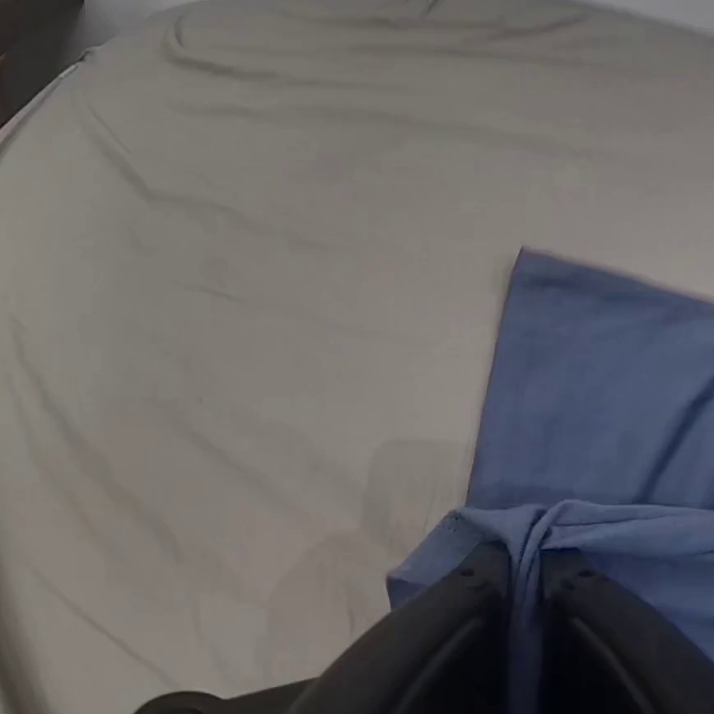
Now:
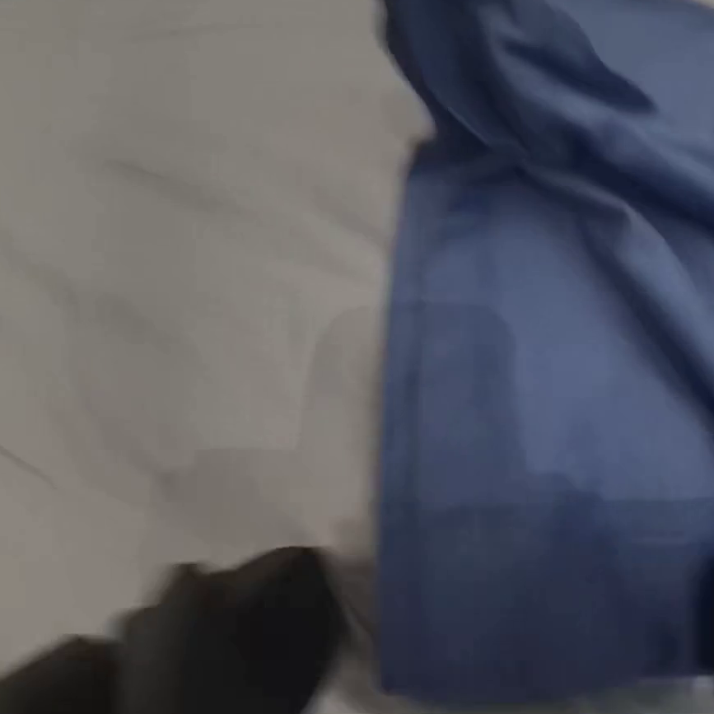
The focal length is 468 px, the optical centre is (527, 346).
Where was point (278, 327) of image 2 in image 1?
[330, 606]
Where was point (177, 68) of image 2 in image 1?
[238, 353]
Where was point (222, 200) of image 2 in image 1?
[286, 502]
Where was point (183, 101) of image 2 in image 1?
[247, 394]
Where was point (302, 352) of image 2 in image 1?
[346, 624]
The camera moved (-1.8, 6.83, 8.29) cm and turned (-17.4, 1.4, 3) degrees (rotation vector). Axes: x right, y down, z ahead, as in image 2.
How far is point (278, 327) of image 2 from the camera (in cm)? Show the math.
Same point in image 1: (330, 606)
Lens distortion: too large to triangulate
Depth: about 12.0 cm
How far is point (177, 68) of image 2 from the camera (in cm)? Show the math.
Same point in image 1: (238, 353)
Lens distortion: too large to triangulate
Depth: about 15.1 cm
